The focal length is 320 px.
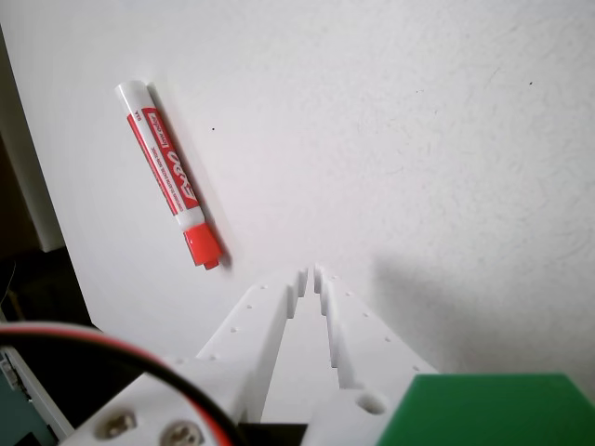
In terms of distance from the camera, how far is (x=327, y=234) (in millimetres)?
151

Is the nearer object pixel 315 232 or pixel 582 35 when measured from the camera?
pixel 582 35

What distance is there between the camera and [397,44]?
0.105 meters

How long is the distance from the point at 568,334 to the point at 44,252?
2.769 feet

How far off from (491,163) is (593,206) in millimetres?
29

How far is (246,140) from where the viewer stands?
0.165 meters

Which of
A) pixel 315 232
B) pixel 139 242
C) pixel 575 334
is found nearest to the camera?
pixel 575 334

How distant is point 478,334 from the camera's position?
0.398ft

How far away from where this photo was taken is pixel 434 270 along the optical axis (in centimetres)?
12.4

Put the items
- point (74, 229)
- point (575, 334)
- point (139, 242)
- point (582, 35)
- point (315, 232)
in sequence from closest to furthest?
point (582, 35)
point (575, 334)
point (315, 232)
point (139, 242)
point (74, 229)

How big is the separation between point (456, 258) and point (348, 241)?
0.045m

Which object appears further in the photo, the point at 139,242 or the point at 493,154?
the point at 139,242

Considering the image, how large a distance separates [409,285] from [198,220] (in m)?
0.130

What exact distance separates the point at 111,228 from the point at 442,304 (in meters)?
0.299

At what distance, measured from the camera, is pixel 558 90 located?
8.5cm

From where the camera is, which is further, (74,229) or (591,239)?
(74,229)

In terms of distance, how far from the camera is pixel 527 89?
89 millimetres

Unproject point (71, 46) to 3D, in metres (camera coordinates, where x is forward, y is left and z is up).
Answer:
(0.242, 0.170, 0.136)

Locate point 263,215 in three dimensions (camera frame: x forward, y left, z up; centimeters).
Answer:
(17.6, 1.8, 0.7)

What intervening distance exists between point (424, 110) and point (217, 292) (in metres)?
0.185

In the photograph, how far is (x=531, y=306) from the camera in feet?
0.352

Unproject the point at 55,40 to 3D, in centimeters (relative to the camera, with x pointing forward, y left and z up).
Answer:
(25.4, 19.2, 15.0)

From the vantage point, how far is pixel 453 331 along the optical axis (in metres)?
0.127
